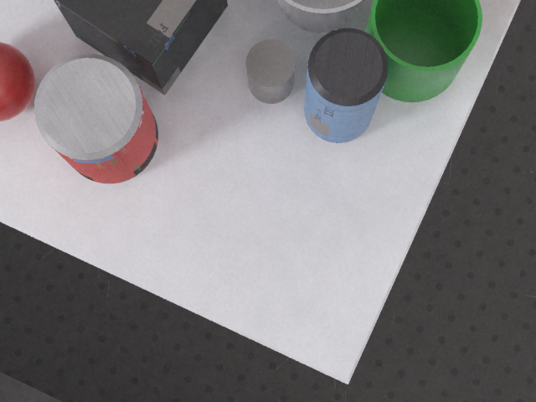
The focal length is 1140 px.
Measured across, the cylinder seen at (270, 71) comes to 3.4cm.
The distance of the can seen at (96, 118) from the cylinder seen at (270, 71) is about 13.9cm.
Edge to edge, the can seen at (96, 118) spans 7.1cm.
